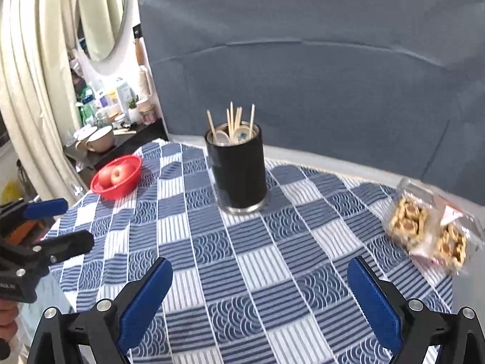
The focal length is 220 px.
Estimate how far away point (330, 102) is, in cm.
47.2
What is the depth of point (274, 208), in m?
0.463
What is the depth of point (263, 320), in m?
0.292
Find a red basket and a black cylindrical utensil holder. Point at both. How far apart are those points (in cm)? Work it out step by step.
Red basket: at (113, 193), depth ~ 50.3 cm
Black cylindrical utensil holder: at (238, 167), depth ~ 39.0 cm
Offset across the image ~ 35.5 cm
Depth offset = 50.3 - 39.0 = 11.3 cm
Total distance = sqrt(offset across the image**2 + depth offset**2) = sqrt(35.5**2 + 11.3**2) = 37.3 cm
